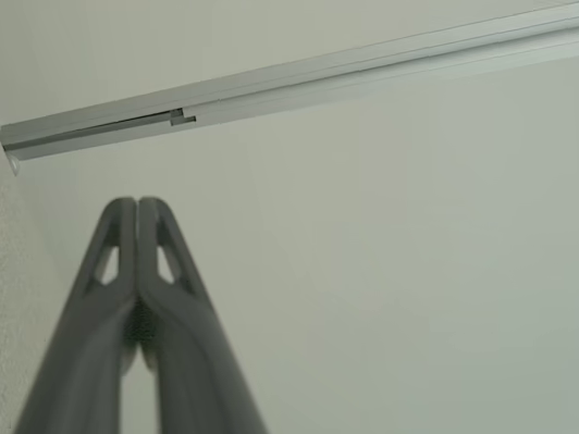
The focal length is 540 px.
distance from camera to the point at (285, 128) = 76.2 cm
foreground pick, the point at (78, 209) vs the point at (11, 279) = the point at (11, 279)
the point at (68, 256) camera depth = 81.0 cm
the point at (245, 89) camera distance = 71.4 cm
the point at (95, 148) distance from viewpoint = 73.1 cm
